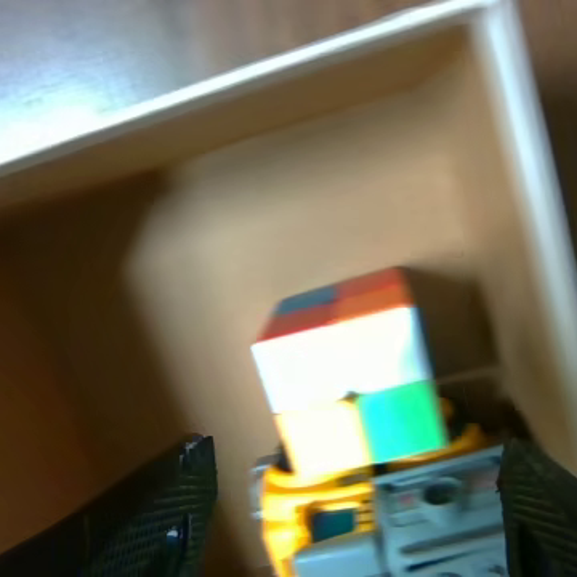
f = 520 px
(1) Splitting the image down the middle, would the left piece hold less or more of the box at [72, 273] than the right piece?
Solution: more
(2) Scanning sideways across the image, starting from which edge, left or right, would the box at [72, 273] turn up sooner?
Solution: left
